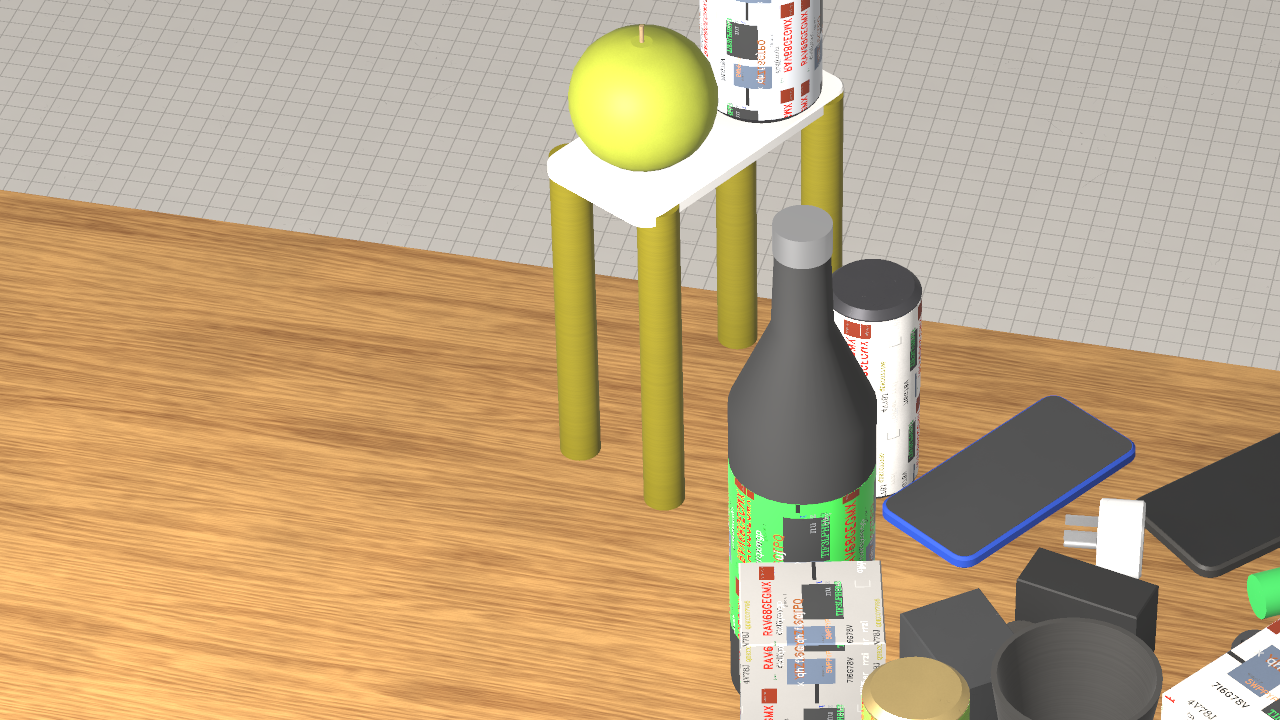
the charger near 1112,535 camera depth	2.63 m
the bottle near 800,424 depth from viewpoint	2.45 m
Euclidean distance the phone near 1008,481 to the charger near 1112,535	0.09 m
